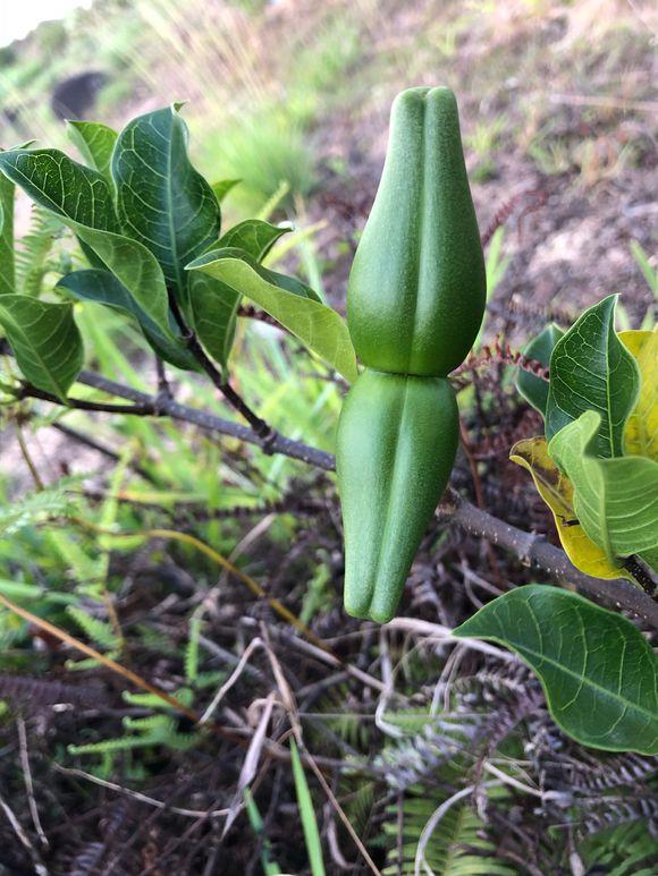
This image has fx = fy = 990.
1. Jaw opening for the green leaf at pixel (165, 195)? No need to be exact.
3 cm.
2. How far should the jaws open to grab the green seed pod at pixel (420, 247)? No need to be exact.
3 cm.
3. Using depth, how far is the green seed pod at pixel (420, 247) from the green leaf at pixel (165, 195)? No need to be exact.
9 cm.
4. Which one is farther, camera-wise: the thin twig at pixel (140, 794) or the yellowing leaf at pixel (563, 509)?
The thin twig.
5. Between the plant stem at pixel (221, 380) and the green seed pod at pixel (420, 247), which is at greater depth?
The plant stem.
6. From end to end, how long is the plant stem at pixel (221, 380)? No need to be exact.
6 cm.
